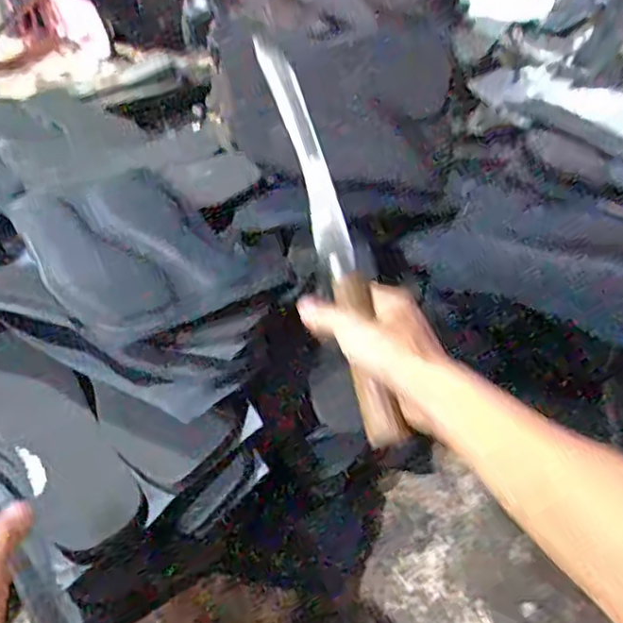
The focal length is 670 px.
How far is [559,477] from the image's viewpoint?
352 millimetres

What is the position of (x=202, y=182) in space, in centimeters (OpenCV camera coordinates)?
(-11.9, -14.1, 73.0)

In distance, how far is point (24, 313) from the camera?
0.574 meters

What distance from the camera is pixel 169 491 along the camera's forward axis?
0.495 m

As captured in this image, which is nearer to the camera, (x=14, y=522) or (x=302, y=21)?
(x=14, y=522)

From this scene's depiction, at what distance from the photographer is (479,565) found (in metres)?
0.553

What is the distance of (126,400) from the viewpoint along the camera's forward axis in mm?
541

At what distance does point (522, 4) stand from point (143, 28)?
67.6cm

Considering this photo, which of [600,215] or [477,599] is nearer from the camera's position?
[477,599]

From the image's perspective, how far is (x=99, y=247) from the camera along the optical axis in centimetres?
61.7

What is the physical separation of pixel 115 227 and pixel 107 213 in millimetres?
34

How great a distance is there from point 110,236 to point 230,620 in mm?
357

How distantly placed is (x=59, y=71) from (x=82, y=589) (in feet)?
3.197

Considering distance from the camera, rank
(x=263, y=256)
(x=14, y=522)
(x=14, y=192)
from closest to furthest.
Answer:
(x=14, y=522), (x=263, y=256), (x=14, y=192)

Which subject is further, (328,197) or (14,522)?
(328,197)

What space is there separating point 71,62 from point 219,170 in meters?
0.607

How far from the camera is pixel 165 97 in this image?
984 millimetres

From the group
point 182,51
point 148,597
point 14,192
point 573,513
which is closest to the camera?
point 573,513

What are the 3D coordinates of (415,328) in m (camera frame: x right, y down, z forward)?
(0.072, 0.012, 0.462)

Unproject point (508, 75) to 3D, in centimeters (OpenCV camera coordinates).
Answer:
(31.9, -38.3, 108.3)

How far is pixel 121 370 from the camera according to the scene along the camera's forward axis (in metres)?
0.545

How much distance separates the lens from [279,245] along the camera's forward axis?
2.114 feet

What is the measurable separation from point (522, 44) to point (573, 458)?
0.974m
